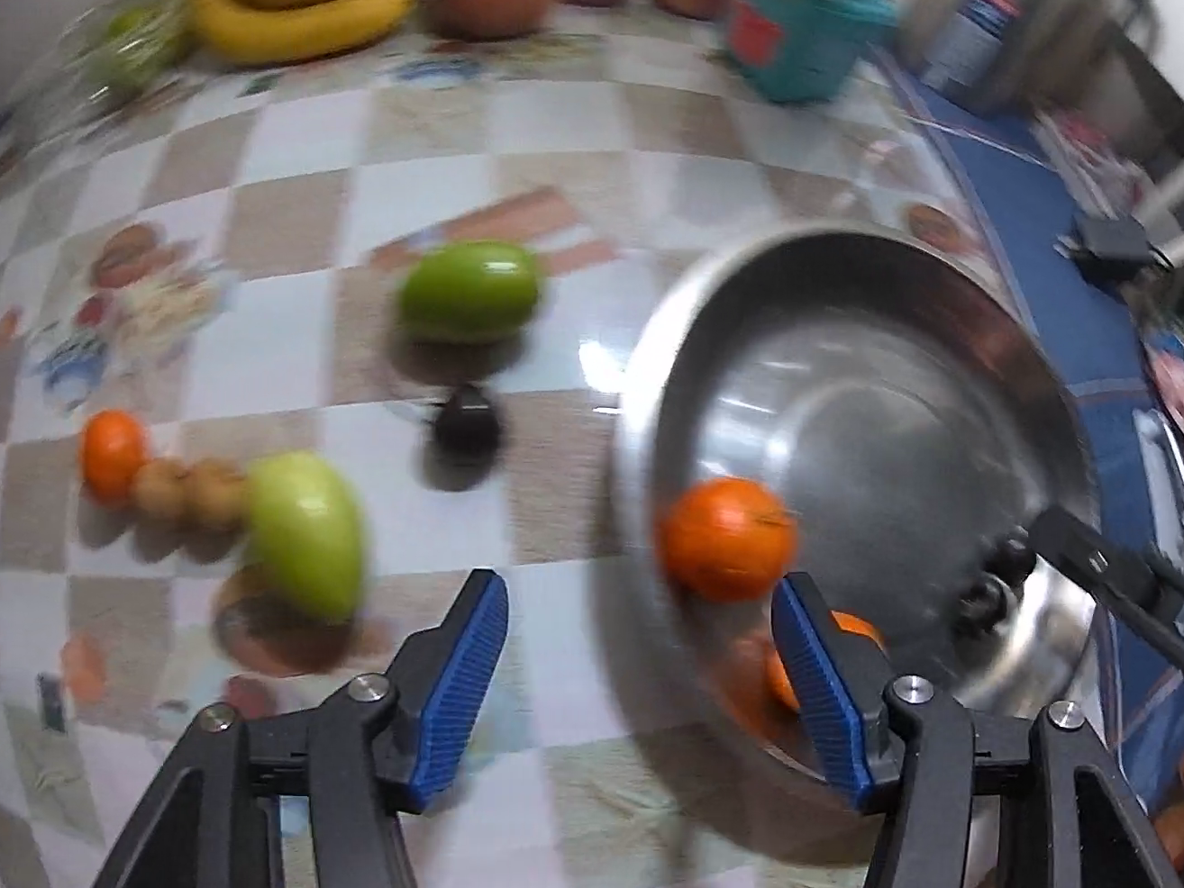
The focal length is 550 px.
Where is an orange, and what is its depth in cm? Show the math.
Pixel: (726, 541)
Edge pixels: (697, 592), (761, 486)
Apparent size = √((761 - 697)² + (592 - 486)²) = 124 px
Physical size ≈ 3.8 cm
Depth = focal length · physical size / apparent size = 550 · 3.8 / 124 = 16.9 cm
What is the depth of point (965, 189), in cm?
30.2
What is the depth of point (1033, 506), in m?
0.221
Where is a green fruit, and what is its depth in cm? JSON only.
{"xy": [471, 294], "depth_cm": 17.2}
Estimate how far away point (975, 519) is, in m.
0.217
